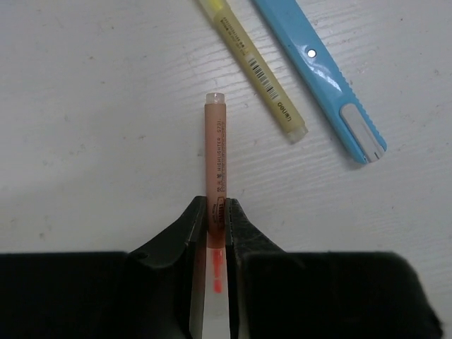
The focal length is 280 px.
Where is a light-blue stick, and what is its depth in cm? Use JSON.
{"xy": [318, 71], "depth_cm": 14.8}
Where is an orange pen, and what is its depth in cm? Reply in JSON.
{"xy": [214, 152], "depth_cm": 14.0}
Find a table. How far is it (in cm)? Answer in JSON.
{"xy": [92, 106], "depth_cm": 15.7}
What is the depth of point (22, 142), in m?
0.16
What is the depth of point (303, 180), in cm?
16.0
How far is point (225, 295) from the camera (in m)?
0.16
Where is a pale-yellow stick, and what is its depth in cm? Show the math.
Pixel: (247, 63)
Opposite edges: (244, 71), (263, 59)
Size in the image = √((263 - 244)² + (71 - 59)²) = 22 px
Actual size ≈ 1.2 cm
Depth = focal length · actual size / size in the image = 280 · 1.2 / 22 = 15.3 cm
